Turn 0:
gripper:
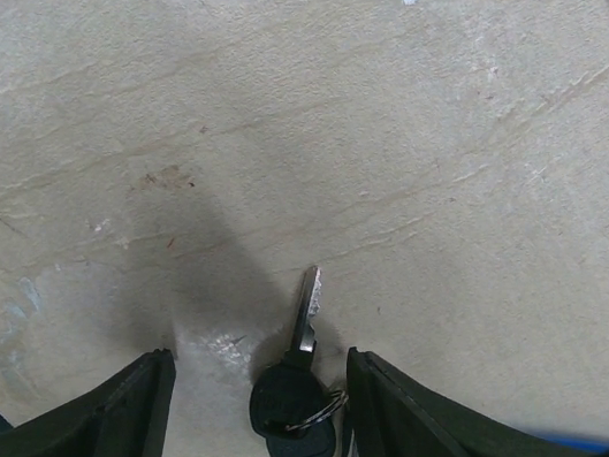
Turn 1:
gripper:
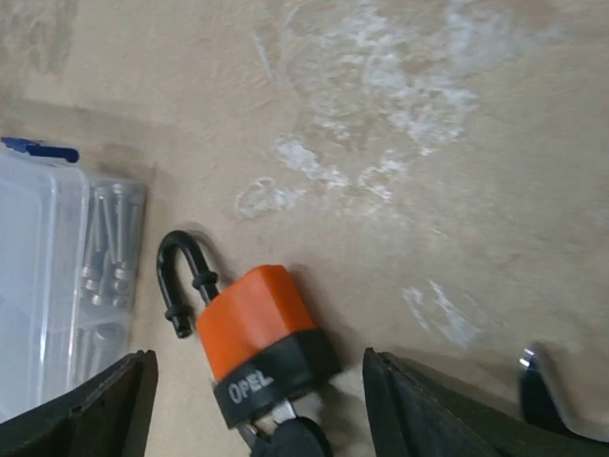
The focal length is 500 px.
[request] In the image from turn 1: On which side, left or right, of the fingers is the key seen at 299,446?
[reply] Right
